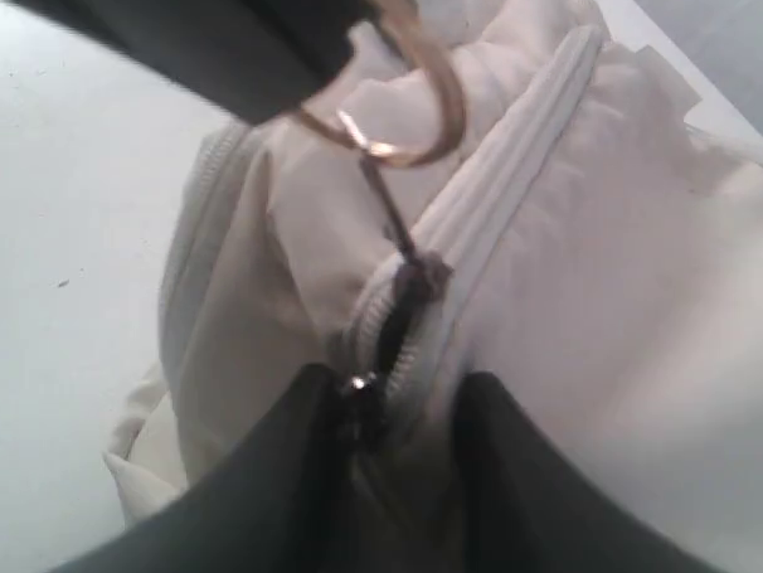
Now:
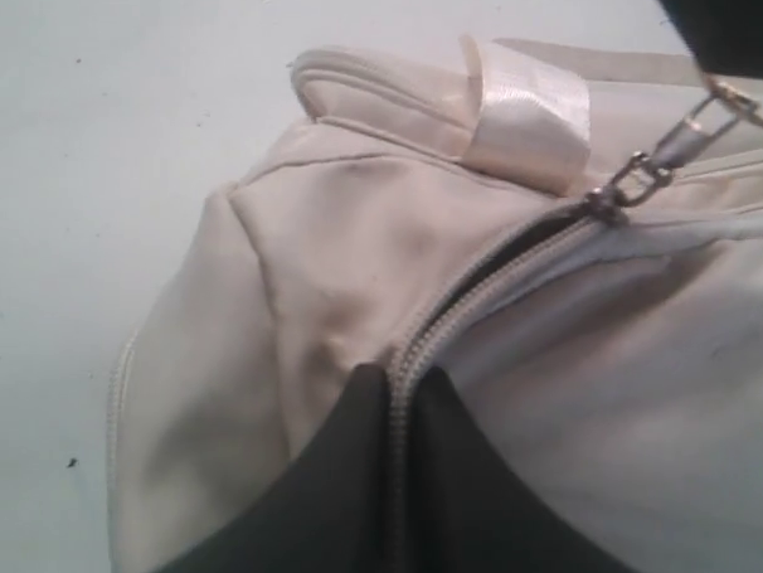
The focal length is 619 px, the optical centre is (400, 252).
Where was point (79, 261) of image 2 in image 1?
out of view
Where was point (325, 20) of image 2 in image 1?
[80, 244]
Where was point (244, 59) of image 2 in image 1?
out of view
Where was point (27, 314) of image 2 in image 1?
out of view
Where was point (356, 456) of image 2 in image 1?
on the gripper
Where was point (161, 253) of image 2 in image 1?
out of view
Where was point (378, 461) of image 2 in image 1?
on the gripper
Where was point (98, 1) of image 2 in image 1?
out of view
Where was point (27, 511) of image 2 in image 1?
out of view
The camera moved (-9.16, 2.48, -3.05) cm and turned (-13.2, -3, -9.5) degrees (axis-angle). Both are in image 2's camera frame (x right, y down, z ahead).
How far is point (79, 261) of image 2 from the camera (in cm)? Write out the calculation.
Match in image 1: out of view, so can't triangulate
Estimated depth ≈ 25.8 cm
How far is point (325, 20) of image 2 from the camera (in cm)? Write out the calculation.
Match in image 1: (80, 244)
Lens distortion: small
With the camera's turn undone = (80, 244) rotated by (13.2, 3, 9.5) degrees = (126, 49)
Shift in x = 126 - 325 = -199 px
Pixels from centre = 126 - 400 = -274 px
Depth = (focal length · move right - pixels from centre · move ahead) / shift = (619 · (-9.16) - (-274) · (-3.05)) / (-199) = (-5670.04 - 835.7) / (-199) = -6505.74 / (-199) = 32.7 cm
